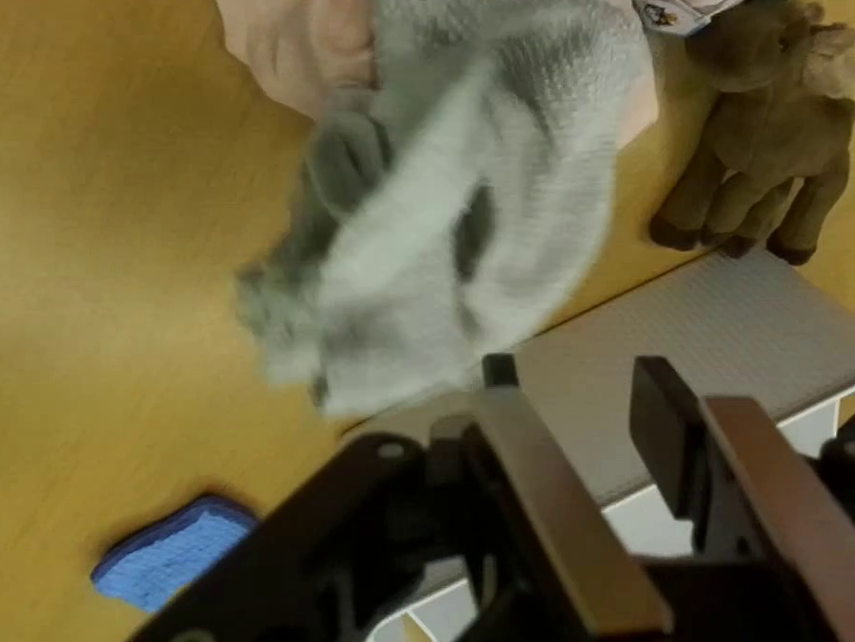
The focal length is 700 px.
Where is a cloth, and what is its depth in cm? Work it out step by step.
Position in the image: (169, 553)
Edges: (113, 597), (229, 500)
Size in pixels = √((229 - 113)² + (597 - 500)²) = 151 px
Real size ≈ 11.4 cm
Depth = focal length · real size / size in pixels = 700 · 11.4 / 151 = 52.8 cm
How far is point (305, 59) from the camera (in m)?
0.32
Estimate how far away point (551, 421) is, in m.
0.46
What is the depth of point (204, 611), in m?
0.08
